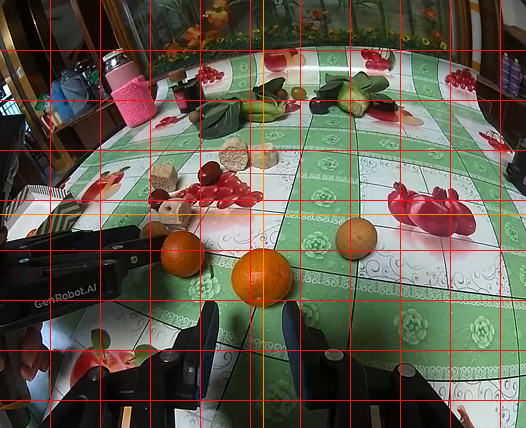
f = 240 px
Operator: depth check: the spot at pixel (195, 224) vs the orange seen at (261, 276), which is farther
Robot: the spot at pixel (195, 224)
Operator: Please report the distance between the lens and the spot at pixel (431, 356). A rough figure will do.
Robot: about 4 in
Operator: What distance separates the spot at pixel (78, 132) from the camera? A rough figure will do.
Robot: about 51 in
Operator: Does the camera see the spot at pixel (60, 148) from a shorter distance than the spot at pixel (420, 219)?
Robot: no
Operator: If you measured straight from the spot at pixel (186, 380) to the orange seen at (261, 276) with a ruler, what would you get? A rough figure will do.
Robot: about 3 in
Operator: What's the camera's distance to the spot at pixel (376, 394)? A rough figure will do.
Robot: about 2 in
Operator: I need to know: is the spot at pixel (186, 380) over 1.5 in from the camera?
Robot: yes
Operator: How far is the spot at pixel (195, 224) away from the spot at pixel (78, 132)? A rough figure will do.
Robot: about 69 in
